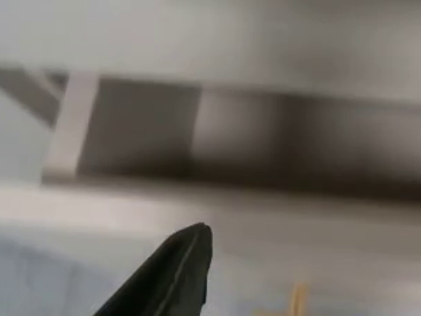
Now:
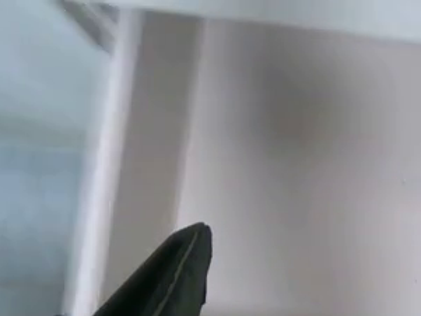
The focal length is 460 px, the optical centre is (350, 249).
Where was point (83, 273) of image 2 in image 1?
out of view
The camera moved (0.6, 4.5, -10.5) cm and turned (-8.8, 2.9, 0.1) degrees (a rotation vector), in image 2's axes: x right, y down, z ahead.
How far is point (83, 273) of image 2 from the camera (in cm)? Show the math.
Same point in image 1: out of view, so can't triangulate
Depth by eye ≈ 33.2 cm
